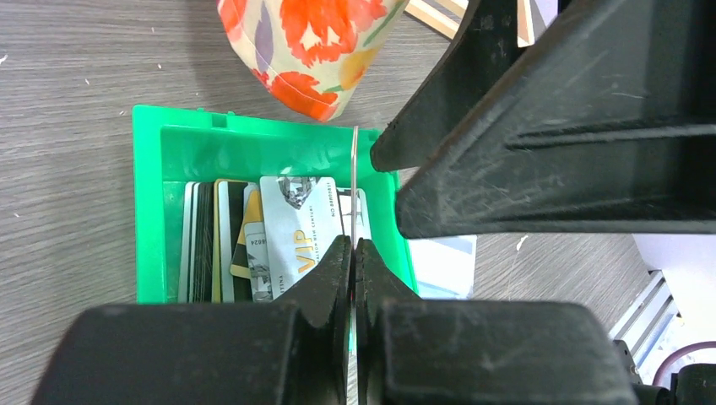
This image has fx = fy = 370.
The spot at (604, 157) vs the spot at (149, 56): is the first one nearer the camera? yes
Estimate the camera's range to the spot at (463, 58). ~0.170 meters
Let me know whether the spot at (601, 306) is farther from the camera than 0.9 meters. no
How far away does the spot at (371, 211) sit from the point where this was shot? ~0.278 meters
distance from camera to the spot at (604, 249)? ~0.503 meters
Compute the norm of the vector from the spot at (395, 39) to the spot at (463, 58). ~0.230 meters
i need the depth for the spot at (395, 39) ~0.375 meters
